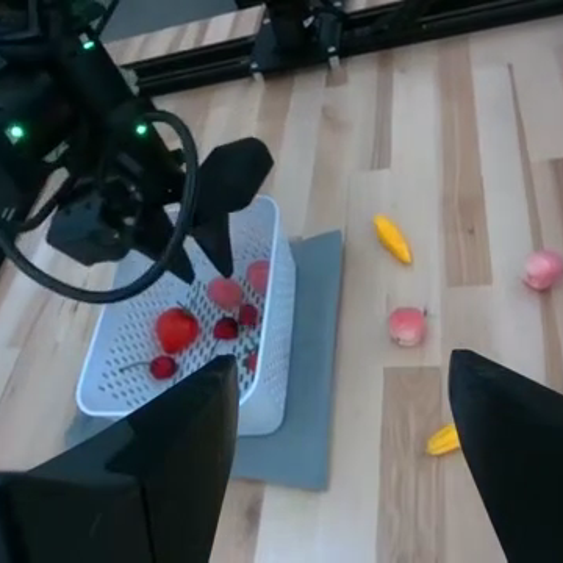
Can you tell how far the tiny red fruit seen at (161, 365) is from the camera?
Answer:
45.2 cm from the camera.
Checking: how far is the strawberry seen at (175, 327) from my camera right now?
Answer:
45.8 cm or so.
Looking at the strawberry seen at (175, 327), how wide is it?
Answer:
Looks like 3.8 cm.
